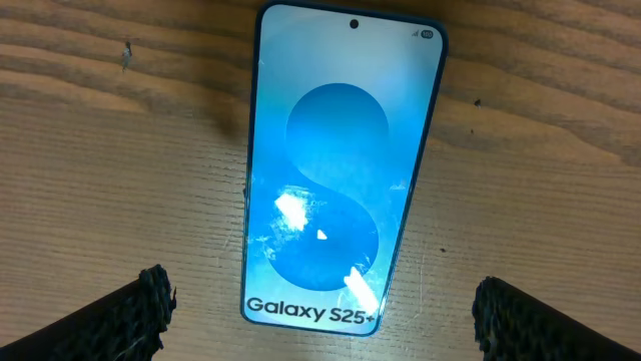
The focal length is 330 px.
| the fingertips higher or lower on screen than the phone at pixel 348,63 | lower |
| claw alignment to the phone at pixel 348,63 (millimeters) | right by 11; up by 57 |
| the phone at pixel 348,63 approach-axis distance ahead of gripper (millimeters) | 65 |
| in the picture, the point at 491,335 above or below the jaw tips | below |
